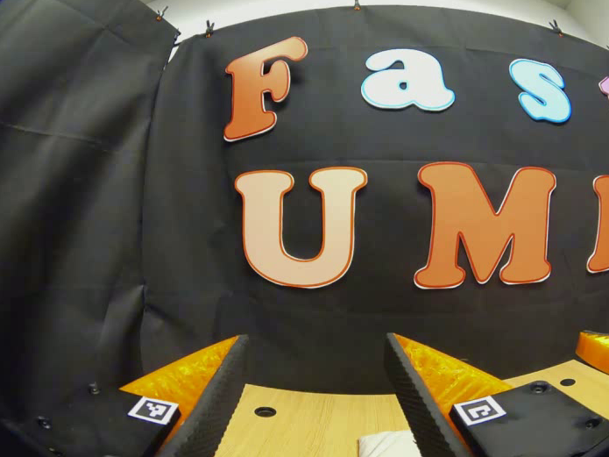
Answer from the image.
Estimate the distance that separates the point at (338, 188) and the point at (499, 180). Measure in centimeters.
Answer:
About 30.7 centimeters apart.
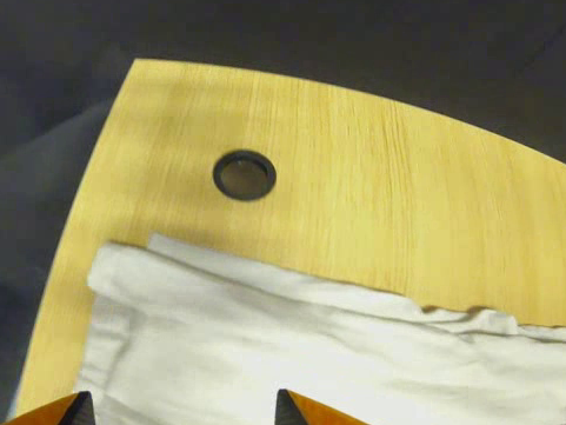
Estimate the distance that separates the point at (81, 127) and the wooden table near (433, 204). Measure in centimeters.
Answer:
About 42.7 centimeters apart.
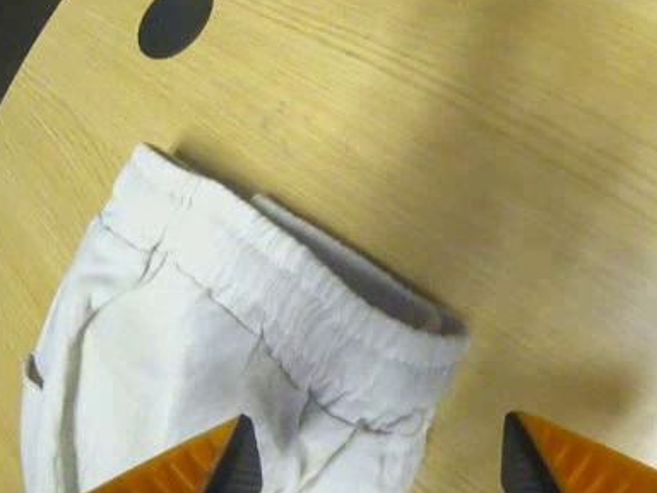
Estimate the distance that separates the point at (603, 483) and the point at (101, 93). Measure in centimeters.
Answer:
About 31.4 centimeters apart.
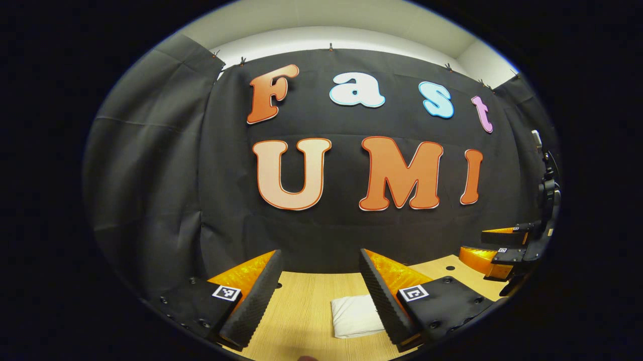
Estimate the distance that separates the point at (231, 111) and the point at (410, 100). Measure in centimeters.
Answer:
About 68.1 centimeters apart.
